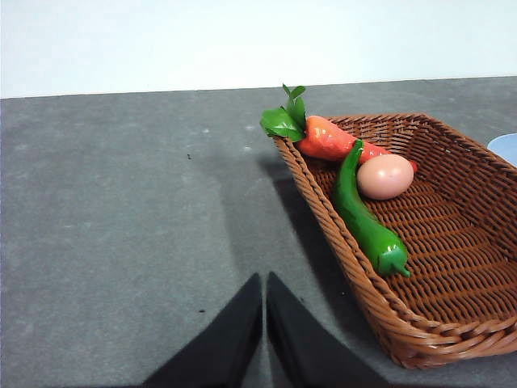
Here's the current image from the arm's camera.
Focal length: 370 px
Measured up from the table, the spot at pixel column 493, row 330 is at 66 millimetres.
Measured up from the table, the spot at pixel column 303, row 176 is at 64 millimetres.
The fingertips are 123 millimetres off the table.
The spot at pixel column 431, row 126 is 60 millimetres above the table.
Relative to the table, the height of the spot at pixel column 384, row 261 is 40 millimetres.
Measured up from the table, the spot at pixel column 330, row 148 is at 54 millimetres.
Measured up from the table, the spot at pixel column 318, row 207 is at 63 millimetres.
